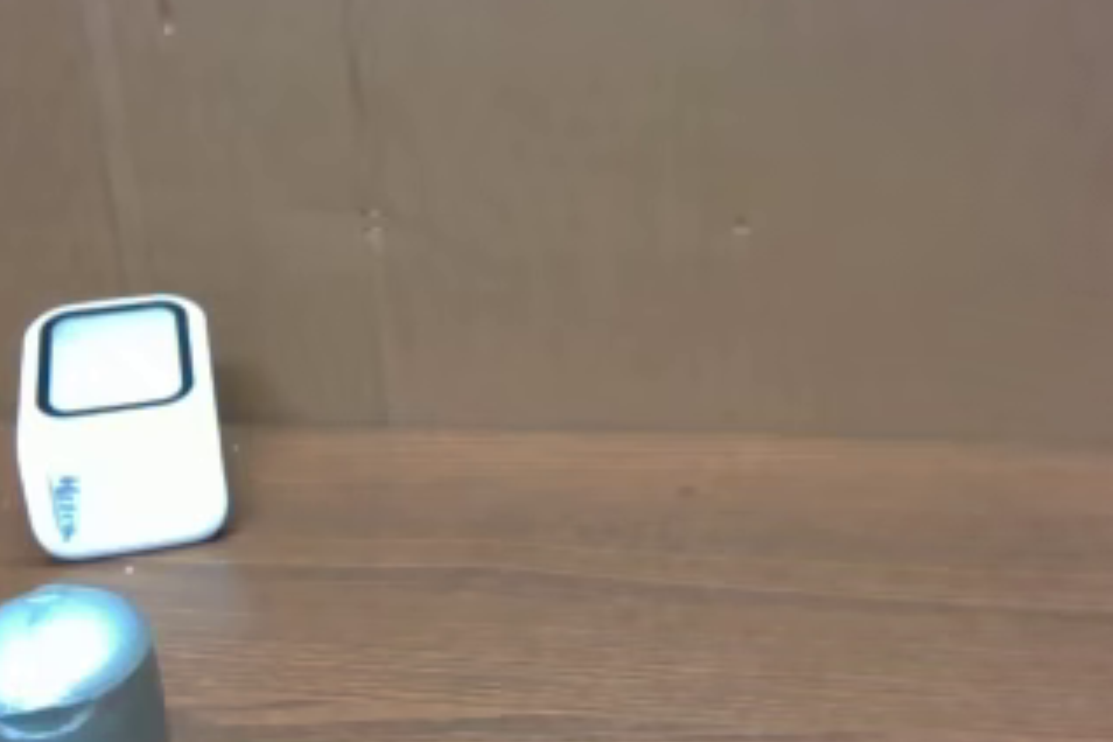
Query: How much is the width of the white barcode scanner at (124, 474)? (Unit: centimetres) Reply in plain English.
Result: The real-world width of the white barcode scanner at (124, 474) is close to 8.6 cm.
